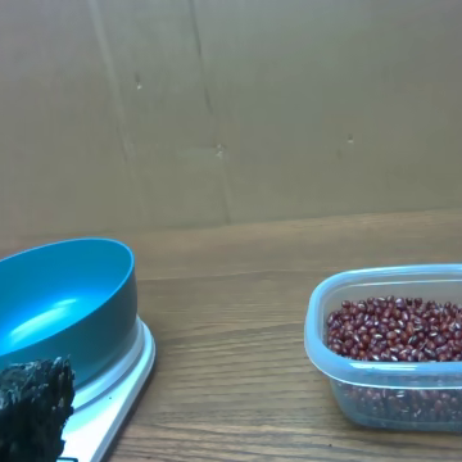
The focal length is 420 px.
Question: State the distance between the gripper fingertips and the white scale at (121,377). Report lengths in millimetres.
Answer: 282mm

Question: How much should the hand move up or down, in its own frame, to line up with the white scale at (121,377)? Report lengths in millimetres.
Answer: 176mm down

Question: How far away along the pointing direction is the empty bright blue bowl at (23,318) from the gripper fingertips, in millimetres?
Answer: 244mm

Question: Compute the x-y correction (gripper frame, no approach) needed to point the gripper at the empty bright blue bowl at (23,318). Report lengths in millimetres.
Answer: 240mm to the left / 166mm down

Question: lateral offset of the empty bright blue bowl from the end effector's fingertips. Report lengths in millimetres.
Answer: 240mm to the left

